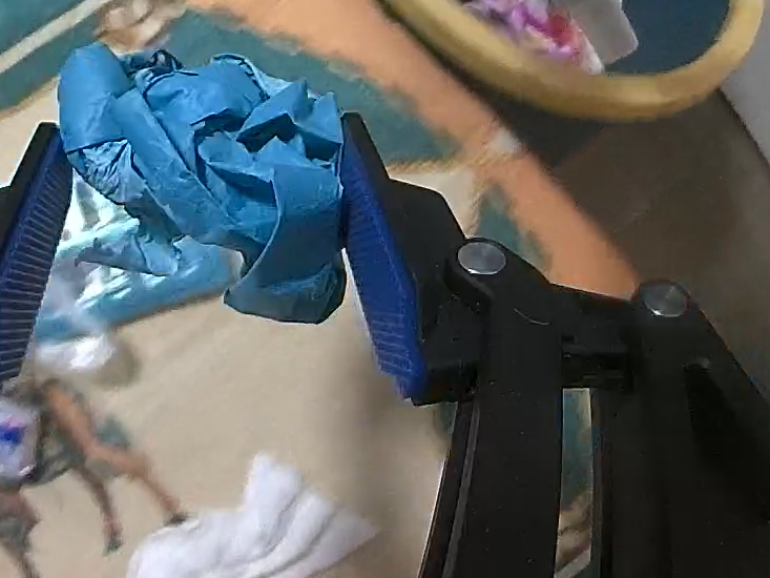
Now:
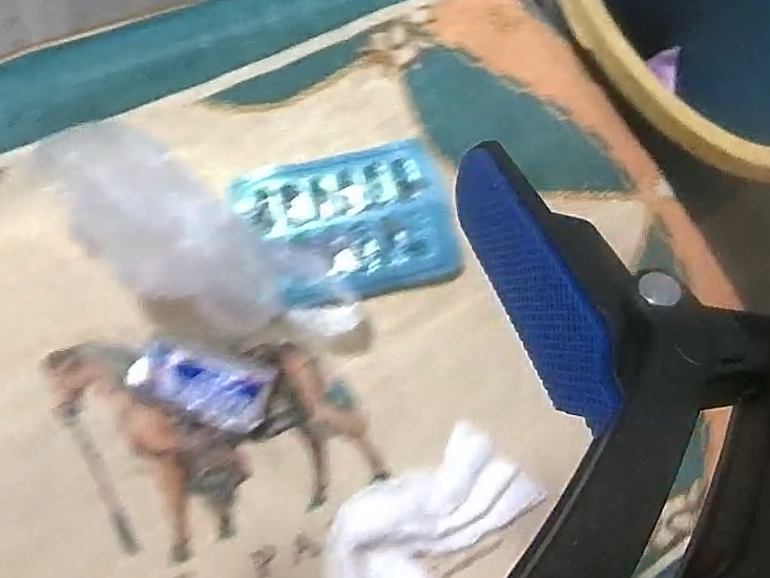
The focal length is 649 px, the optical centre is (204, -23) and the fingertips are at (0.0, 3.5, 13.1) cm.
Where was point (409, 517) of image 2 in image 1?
[209, 565]
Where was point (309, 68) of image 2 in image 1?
[40, 63]
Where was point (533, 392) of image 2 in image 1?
[340, 413]
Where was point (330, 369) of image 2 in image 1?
[99, 404]
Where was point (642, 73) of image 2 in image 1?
[444, 8]
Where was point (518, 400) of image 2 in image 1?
[323, 427]
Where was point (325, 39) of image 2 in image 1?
[56, 26]
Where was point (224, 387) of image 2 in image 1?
out of view
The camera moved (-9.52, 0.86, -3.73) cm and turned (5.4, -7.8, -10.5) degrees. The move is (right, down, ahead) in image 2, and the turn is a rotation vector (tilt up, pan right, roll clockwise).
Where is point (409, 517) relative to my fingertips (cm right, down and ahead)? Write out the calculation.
In image 1: (209, 565)
Lens distortion: too large to triangulate
Depth by eye: about 17.3 cm
Right of the camera: about 7.8 cm
Down from the camera: about 20.5 cm
From the fingertips = (right, down, depth) - fingertips = (7.8, 20.5, 17.3) - (0.0, 3.5, 13.1) = (7.8, 17.0, 4.2) cm
Between the fingers? no
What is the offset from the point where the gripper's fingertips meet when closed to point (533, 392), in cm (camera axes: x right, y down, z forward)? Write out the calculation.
In image 1: (340, 413)
Lens distortion: too large to triangulate
Depth by eye: about 20.6 cm
Right of the camera: about 13.9 cm
Down from the camera: about 17.5 cm
From the fingertips = (right, down, depth) - fingertips = (13.9, 17.5, 20.6) - (0.0, 3.5, 13.1) = (13.9, 14.0, 7.5) cm
Between the fingers? no
